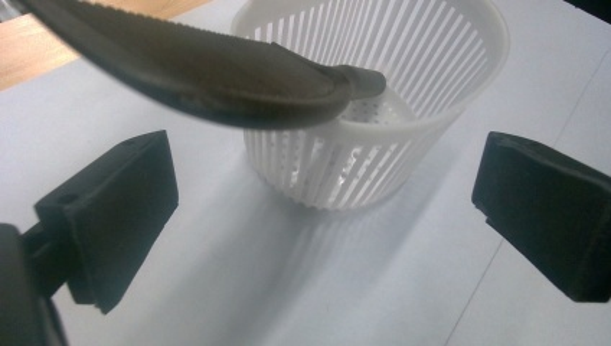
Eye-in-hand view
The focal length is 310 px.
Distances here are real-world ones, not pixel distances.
Pixel 275,13 is how far from pixel 362,271?
Answer:
0.141 m.
what is distance of pixel 453,255 to the camera
Answer:
0.188 m.
Which is nearer to us in this shot, pixel 397,105 or pixel 471,291?
Answer:
Pixel 471,291.
I'm trying to tell which is farther from the camera, pixel 362,271 or pixel 275,13.
Answer:
Pixel 362,271.
What depth would a depth sensor at the camera report for pixel 209,25?
Answer:
0.263 m.
If I drew a straight line from pixel 471,291 to pixel 453,255, how long would it be?
Answer:
0.022 m.
What's the 3D distance pixel 397,105 to pixel 209,25?
Answer:
0.170 m.
